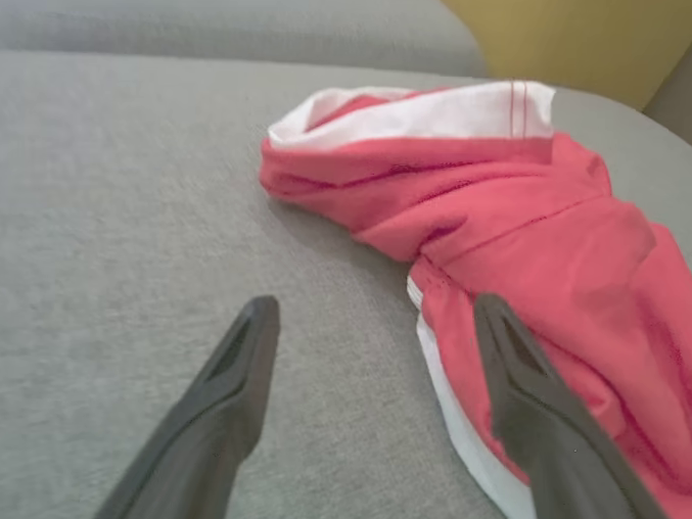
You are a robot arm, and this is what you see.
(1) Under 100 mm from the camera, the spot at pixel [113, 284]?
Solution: No.
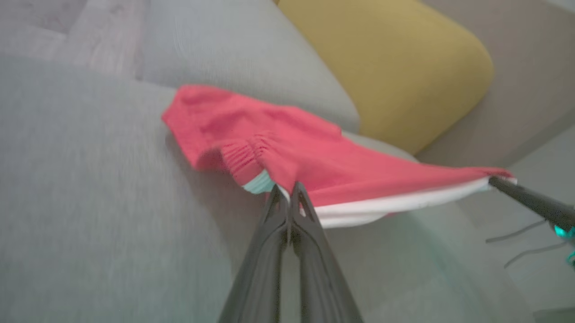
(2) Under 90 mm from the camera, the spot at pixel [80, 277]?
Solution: No.
